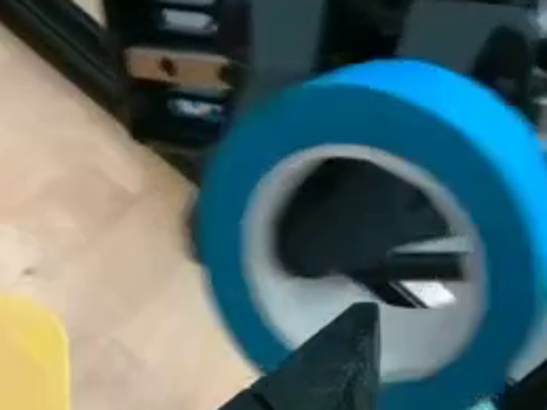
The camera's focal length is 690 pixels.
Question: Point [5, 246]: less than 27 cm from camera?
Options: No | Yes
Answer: No

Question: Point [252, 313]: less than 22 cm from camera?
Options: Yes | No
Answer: Yes

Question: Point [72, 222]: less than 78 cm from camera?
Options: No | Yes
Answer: Yes

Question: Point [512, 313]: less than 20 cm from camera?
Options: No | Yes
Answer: Yes

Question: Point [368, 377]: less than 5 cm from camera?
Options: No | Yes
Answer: No

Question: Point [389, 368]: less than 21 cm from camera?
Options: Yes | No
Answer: Yes

